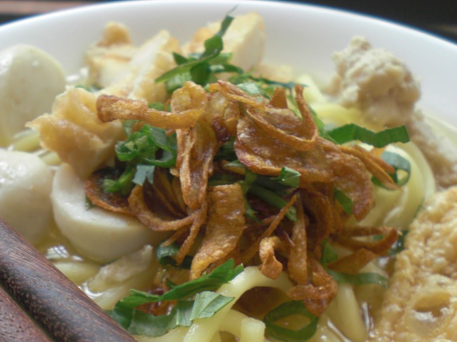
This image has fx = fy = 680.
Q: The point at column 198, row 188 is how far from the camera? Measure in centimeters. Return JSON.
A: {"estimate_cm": 16.1}
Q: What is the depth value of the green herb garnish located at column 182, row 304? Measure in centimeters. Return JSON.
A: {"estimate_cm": 15.7}
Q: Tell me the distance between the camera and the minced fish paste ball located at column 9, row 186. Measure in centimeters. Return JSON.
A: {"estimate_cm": 17.7}
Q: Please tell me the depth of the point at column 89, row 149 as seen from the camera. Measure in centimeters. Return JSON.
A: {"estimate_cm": 17.8}
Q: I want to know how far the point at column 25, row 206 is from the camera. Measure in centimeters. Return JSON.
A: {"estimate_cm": 17.9}
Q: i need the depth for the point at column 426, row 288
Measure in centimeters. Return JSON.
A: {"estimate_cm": 16.5}
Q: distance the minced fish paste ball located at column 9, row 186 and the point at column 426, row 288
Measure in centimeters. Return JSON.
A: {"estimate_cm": 10.8}
